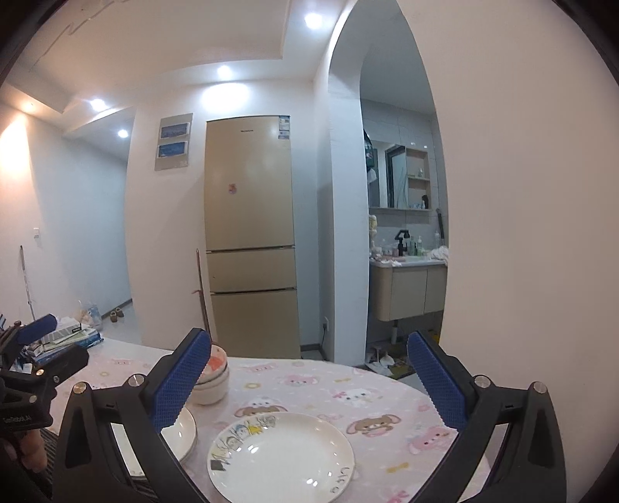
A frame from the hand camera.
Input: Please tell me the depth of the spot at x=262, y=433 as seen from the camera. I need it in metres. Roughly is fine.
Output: about 0.3 m
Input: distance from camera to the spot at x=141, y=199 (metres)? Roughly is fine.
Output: about 1.6 m
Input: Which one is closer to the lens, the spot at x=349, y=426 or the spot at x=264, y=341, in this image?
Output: the spot at x=349, y=426
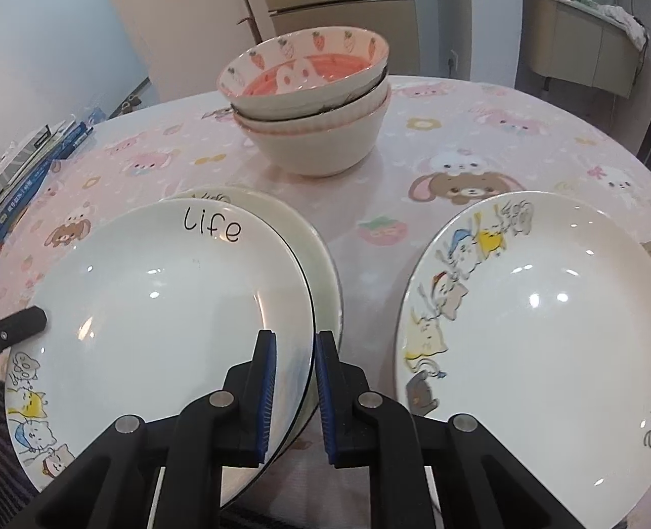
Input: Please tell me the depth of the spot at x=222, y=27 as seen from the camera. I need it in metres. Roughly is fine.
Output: about 1.2 m
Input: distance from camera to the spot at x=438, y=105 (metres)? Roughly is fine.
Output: about 0.3 m
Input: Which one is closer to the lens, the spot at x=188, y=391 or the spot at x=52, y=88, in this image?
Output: the spot at x=188, y=391
